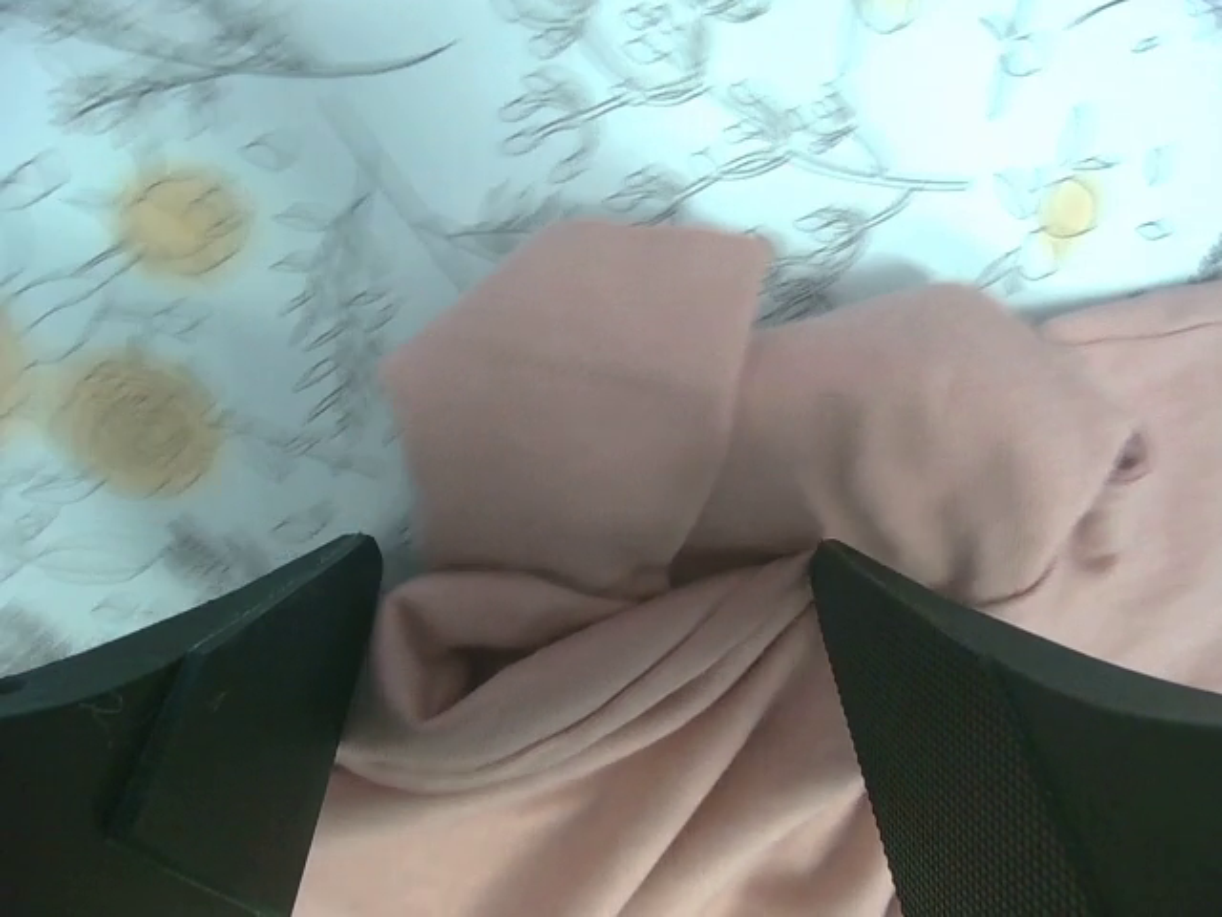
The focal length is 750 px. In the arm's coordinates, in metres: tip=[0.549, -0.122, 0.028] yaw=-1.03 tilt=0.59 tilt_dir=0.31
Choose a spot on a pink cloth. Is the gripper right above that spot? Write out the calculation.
Pink cloth: pixel (600, 730)
Spot straight below the gripper: (589, 556)
Offset right in the picture ~ 0.000 m
Offset up in the picture ~ -0.029 m
Picture right, in the arm's axes = (cos(yaw), sin(yaw)) = (cos(-1.03), sin(-1.03)) = (0.515, -0.857)
Picture up, in the arm's axes = (-sin(yaw), cos(yaw)) = (0.857, 0.515)
Move = offset right * picture right + offset up * picture up = 0.000 * (0.515, -0.857) + (-0.029) * (0.857, 0.515) = (-0.025, -0.015) m
Goal = tip + move = (0.549, -0.122) + (-0.025, -0.015) = (0.524, -0.137) m
Length of the move = sqrt((-0.025)**2 + (-0.015)**2) = 0.029 m
Lined up (within 0.02 m)? 0.029 >= 0.02, so no
